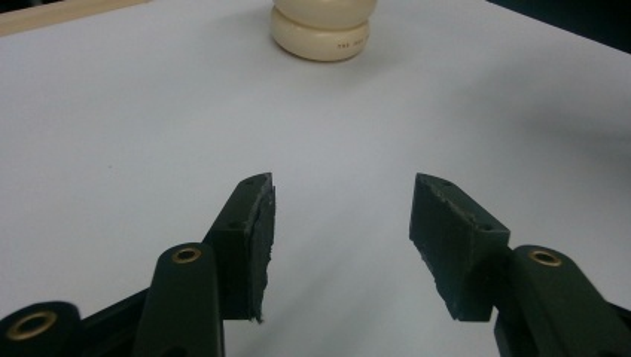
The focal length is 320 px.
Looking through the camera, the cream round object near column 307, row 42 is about 30.1cm away.
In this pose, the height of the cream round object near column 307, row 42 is 3.0cm.
